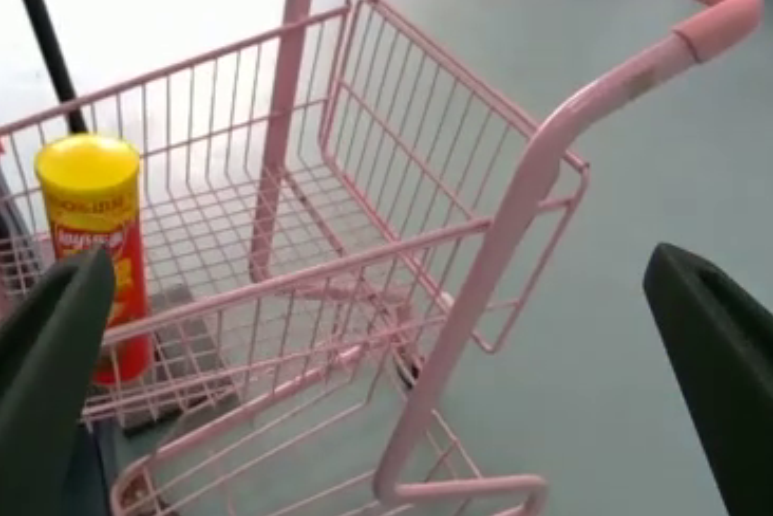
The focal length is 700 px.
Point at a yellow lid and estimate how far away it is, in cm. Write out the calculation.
Location: (83, 163)
Endpoints: (36, 164), (138, 164)
Apparent span = 138 - 36 = 102 px
Actual span ≈ 6.7 cm
Depth = focal length × actual span / apparent span = 700 × 6.7 / 102 = 46.0 cm
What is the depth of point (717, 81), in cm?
210.5
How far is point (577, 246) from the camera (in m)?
1.593
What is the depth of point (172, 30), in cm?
233.1
